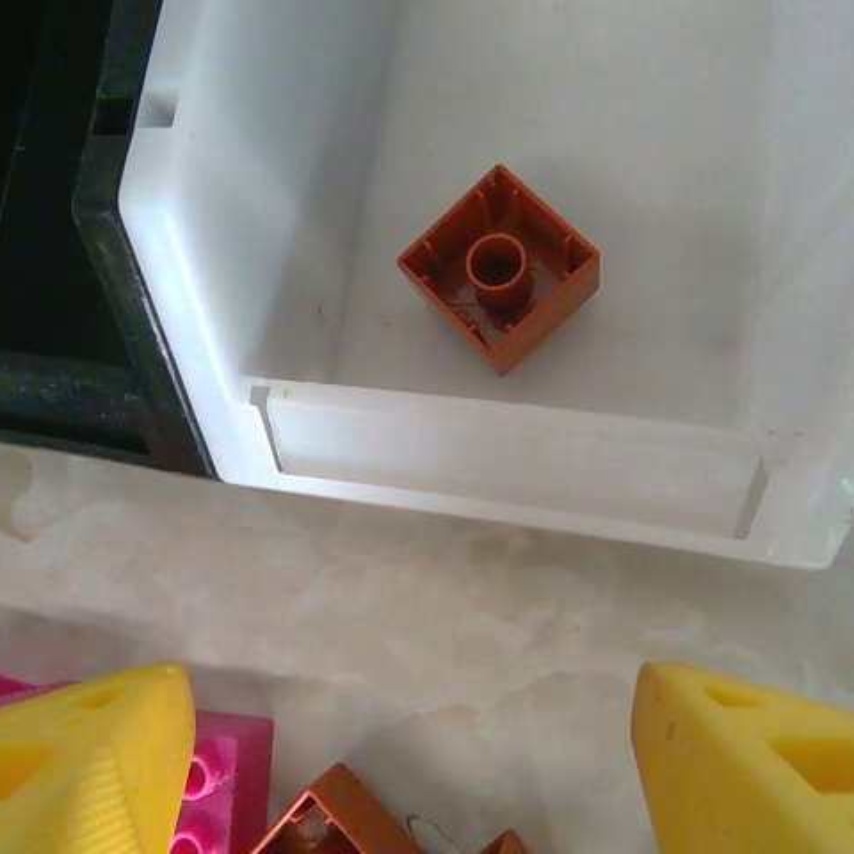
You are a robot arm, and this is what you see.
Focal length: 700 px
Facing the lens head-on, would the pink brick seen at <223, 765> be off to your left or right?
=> Right.
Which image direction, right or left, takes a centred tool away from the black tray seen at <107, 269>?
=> Right.
